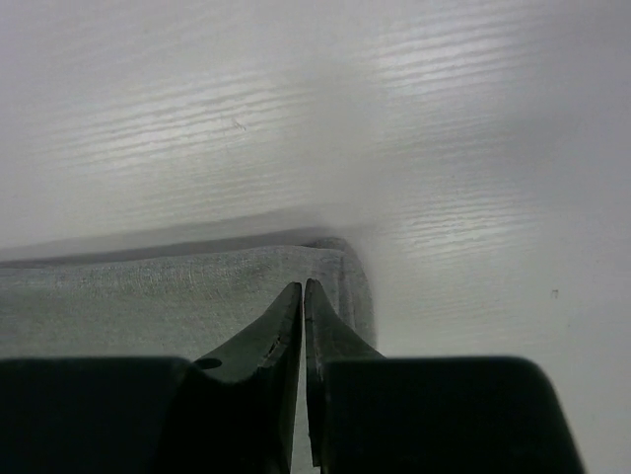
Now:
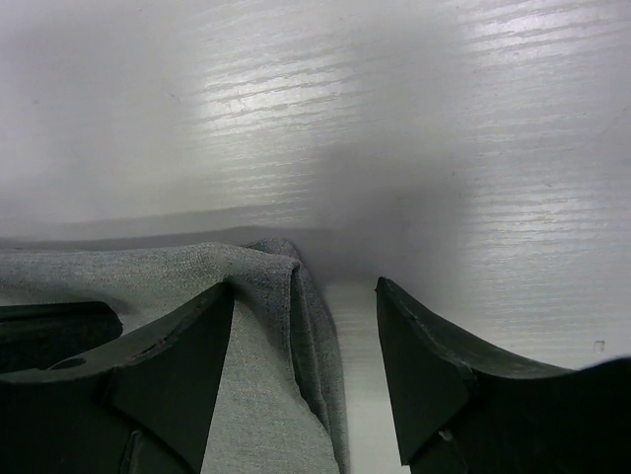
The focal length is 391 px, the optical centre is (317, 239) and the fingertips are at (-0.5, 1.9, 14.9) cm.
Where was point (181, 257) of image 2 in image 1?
[241, 257]
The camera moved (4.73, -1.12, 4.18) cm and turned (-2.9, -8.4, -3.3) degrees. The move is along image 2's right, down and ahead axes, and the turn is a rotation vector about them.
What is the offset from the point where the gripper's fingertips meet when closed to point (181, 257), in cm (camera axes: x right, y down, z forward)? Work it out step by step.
Match in image 1: (241, 257)
Lens distortion: small
Corrected for the turn = (241, 257) rotated by (2.9, 8.4, 3.3) degrees = (299, 234)
Parallax in x = 299 - 181 = 118 px
Pixels from centre = 299 - 317 = -18 px
Depth = (focal length × move right - pixels from centre × move ahead) / parallax = (391 × 4.73 - (-18) × 4.18) / 118 = (1849.43 - (-75.24)) / 118 = 1924.67 / 118 = 16.3 cm
Right of the camera = (x - centre x) × depth / focal length = (181 - 317) × 16.3 / 391 = -5.7 cm
Down from the camera = (y - centre y) × depth / focal length = (257 - 239) × 16.3 / 391 = 0.8 cm
Offset = (right, down, depth) - fingertips = (-5.7, 0.8, 16.3) - (-0.5, 1.9, 14.9) = (-5.2, -1.1, 1.4) cm
Would the fingertips close on that exact spot? no
